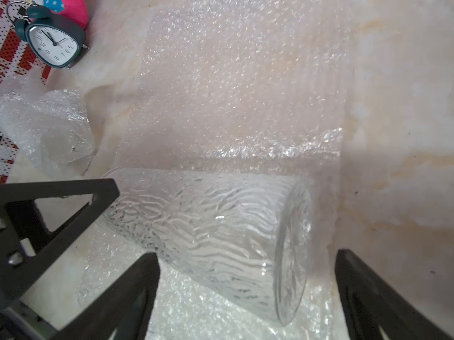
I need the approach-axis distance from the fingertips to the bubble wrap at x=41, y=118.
Looks like 25.8 centimeters.
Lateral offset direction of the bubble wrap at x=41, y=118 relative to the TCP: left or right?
My answer: left.
